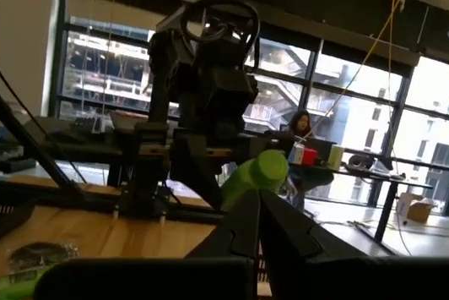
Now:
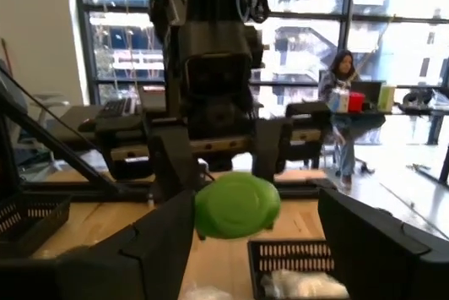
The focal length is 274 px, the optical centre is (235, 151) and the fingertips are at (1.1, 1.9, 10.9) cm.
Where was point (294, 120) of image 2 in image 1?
[270, 142]
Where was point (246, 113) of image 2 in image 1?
[240, 133]
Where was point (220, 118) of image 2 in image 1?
[223, 133]
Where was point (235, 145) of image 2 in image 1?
[228, 154]
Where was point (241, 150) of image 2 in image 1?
[229, 160]
